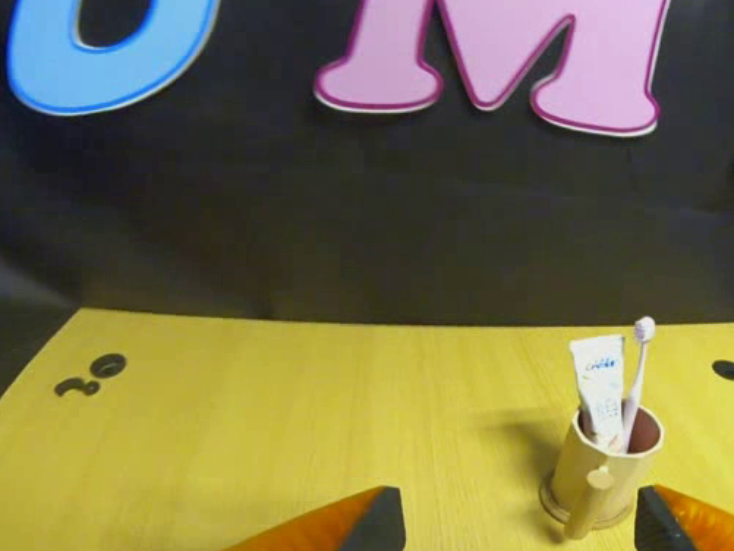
At what distance from the camera does the point at <573, 252> appear? roughly 47.1 cm
Say the depth of the point at <424, 144>. roughly 40.6 cm
Please give distance of the point at <668, 24> from the point at <665, 198>. roughly 21.4 cm
Of the point at <323, 384> and the point at <684, 35>, which is a longer way from the camera? the point at <323, 384>
From where the camera sits, does the point at <665, 198> lie nearer than the point at <668, 24>? Write 1 for yes and 0 for no. 0
How far are the point at <573, 252> and the point at <262, 123> from each other? roughly 35.3 cm
What's the camera depth reading for the point at <262, 123>? roughly 39.9 cm
